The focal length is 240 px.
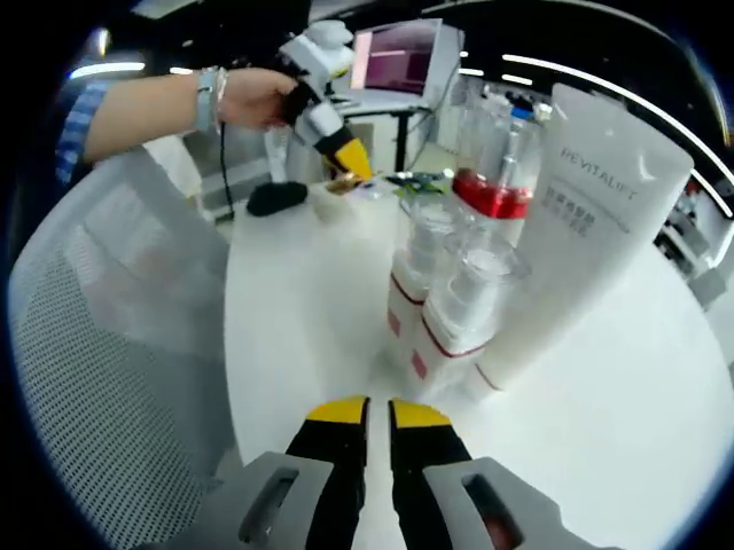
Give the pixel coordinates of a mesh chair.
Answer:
[103, 332]

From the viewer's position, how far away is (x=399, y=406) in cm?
10.2

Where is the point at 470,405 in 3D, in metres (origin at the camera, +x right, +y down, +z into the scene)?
(0.065, 0.087, 0.156)

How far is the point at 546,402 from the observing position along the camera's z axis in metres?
0.15

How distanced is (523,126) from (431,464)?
131 millimetres

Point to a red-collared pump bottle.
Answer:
[491, 172]

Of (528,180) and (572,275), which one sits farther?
(528,180)

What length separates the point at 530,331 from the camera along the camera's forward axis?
3.81 inches

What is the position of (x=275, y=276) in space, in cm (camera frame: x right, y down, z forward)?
(-11.0, -1.0, 23.5)

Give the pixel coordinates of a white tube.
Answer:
[574,218]

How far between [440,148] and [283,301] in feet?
11.83

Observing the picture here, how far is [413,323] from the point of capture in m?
0.12

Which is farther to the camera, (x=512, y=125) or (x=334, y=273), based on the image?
(x=334, y=273)

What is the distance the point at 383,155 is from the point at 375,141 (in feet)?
0.48

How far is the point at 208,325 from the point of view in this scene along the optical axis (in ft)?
0.63

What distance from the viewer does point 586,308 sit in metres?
0.07

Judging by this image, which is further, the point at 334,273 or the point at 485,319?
the point at 334,273

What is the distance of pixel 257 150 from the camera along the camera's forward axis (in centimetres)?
95.0

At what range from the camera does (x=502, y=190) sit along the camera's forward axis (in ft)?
0.32

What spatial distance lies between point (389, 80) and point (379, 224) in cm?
49.3
